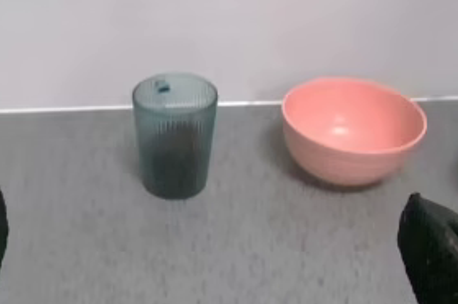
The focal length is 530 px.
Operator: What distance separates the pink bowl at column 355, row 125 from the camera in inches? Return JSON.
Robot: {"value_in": 24.0}
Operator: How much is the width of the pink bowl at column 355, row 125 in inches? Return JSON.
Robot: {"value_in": 5.5}
